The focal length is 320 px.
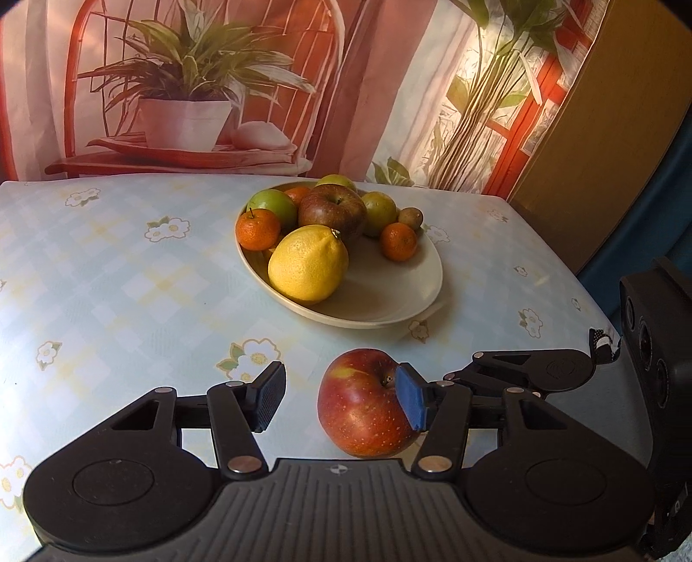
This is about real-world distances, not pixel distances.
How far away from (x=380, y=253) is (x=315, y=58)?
0.995 feet

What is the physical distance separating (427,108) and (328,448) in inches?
21.22

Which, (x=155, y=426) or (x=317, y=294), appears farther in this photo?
(x=317, y=294)

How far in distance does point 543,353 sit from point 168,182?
0.40 meters

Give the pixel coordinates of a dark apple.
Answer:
(334, 212)

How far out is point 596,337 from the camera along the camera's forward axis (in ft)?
1.05

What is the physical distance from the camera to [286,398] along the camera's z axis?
0.669 feet

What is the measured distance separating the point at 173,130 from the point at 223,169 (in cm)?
10.6

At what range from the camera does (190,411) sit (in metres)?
0.09

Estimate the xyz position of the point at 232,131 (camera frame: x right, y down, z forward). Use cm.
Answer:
(-15.8, -23.7, 41.8)

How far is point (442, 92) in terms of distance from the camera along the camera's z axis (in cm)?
46.4

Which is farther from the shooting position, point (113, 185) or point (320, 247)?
point (113, 185)

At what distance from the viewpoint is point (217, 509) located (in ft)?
0.15

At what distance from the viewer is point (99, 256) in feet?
0.75

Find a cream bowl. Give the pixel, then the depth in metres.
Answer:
(389, 320), 0.237 metres

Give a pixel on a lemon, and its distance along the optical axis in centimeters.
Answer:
(306,263), 21.4 centimeters

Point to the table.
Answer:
(109, 281)

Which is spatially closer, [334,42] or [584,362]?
[584,362]

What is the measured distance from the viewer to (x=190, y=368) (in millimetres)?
197

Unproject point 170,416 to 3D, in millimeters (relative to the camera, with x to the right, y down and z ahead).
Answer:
(-46, 34, 75)

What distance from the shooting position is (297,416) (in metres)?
0.20

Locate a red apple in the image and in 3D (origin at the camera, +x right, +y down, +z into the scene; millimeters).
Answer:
(363, 406), at (12, 55, 148)

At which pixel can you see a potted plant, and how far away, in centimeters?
(186,87), 34.2 centimeters
